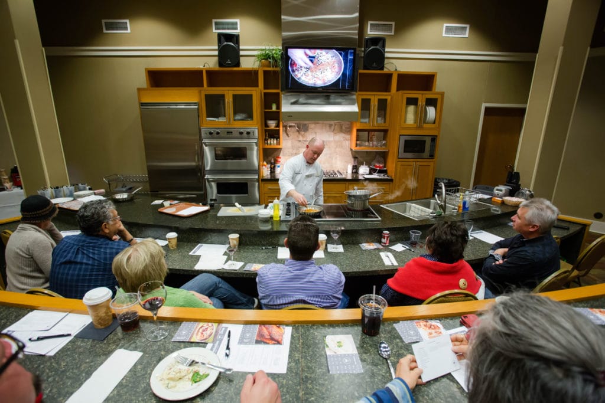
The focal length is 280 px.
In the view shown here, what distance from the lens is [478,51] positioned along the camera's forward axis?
538 cm

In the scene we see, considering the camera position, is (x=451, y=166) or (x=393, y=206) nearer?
(x=393, y=206)

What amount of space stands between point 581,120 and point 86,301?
25.4 ft

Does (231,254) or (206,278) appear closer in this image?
(206,278)

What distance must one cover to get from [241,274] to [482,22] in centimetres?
636

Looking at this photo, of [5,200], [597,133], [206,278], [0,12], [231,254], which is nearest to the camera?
[206,278]

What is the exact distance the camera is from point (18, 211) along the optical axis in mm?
4375

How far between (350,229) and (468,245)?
121cm

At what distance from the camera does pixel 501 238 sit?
2.98 metres

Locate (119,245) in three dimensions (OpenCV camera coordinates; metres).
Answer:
(-1.28, 0.31, 1.94)

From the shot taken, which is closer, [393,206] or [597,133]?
[393,206]

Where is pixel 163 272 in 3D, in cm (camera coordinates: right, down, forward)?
(-76, 39, 152)

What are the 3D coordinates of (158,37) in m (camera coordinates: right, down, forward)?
(-2.65, -3.02, 5.11)

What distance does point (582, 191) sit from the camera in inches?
214

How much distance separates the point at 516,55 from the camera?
17.7 ft

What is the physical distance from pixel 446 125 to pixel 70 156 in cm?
761

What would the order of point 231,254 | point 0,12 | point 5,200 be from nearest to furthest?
1. point 231,254
2. point 0,12
3. point 5,200

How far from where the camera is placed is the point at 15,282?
2.02 m

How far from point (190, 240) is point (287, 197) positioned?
4.00 ft

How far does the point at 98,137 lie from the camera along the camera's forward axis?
17.9ft

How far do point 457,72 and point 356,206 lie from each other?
14.3 feet

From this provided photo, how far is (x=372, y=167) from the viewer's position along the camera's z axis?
18.2 ft

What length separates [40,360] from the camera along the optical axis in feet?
3.85
